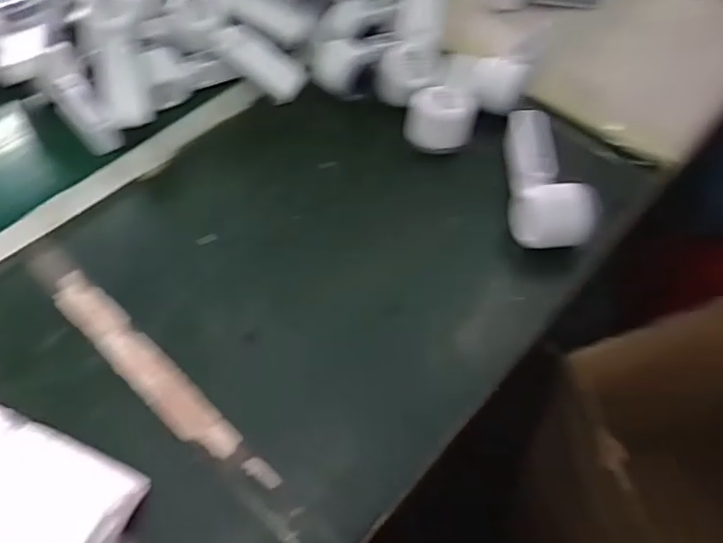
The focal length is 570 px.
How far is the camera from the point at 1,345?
465 mm

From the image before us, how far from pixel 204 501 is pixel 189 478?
0.02 metres

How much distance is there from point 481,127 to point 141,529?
1.757ft

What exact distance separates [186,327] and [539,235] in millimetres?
334

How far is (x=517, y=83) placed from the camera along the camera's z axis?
631mm

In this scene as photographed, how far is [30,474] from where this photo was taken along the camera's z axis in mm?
385

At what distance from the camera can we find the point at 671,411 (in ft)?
3.02

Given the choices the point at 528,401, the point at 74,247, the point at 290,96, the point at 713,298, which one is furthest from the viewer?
the point at 713,298

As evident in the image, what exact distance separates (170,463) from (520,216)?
380 mm

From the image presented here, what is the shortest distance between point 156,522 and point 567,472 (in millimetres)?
475

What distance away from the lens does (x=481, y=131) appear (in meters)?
0.68

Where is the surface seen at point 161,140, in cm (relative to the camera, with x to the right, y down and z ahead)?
(-23.0, -14.9, 62.4)

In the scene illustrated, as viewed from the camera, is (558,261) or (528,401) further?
(528,401)

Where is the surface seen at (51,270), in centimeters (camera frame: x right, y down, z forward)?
(-29.4, -0.1, 51.3)

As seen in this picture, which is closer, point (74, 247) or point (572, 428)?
point (74, 247)

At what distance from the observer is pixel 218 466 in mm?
434

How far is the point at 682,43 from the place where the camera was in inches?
34.54

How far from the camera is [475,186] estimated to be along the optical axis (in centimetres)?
61.0

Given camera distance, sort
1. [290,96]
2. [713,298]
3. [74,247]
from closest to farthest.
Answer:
[74,247]
[290,96]
[713,298]

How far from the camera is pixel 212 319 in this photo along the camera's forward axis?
1.692 ft

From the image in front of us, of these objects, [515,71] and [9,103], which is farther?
[9,103]

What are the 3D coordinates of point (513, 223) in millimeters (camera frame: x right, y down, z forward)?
(143, -48, 568)

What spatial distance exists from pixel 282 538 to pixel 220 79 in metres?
0.50
